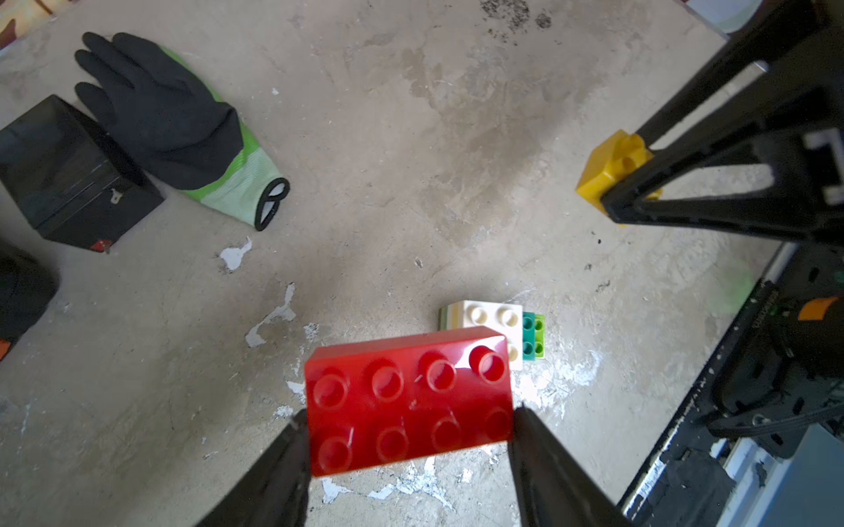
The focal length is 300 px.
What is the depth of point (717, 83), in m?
0.126
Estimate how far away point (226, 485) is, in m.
0.236
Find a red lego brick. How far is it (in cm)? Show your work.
Location: (405, 398)
Opposite edges: (308, 413), (510, 386)
Span in the image = sqrt((510 - 308)**2 + (413 - 386)**2) = 204 px
Physical span ~ 6.1 cm
Depth = focal length * physical span / span in the image = 300 * 6.1 / 204 = 9.0 cm
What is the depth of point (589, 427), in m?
0.256
